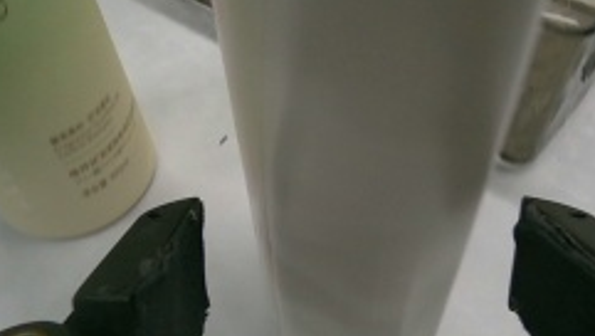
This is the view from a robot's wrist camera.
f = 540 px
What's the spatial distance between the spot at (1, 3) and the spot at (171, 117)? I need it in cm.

roughly 13.0 centimeters

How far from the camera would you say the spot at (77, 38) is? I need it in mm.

That's 193 millimeters.

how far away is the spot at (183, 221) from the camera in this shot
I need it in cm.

Close to 9.1 centimeters.

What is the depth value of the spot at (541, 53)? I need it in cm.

I'd say 20.4 centimeters.

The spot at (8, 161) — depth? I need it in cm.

The spot at (8, 161) sits about 20.2 centimeters away.

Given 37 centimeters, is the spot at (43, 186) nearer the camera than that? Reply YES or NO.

YES.

